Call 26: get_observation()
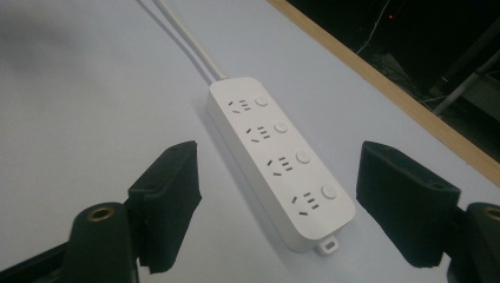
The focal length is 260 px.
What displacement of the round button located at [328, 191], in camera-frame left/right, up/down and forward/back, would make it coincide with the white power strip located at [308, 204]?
2.1 centimeters left; 0.9 centimeters down; 1.2 centimeters back
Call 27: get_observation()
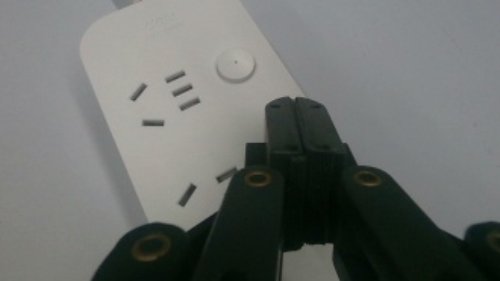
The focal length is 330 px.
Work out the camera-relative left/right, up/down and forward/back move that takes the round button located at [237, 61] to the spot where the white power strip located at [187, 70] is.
1.9 centimeters left; 0.4 centimeters down; 0.1 centimeters back
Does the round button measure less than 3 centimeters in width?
yes
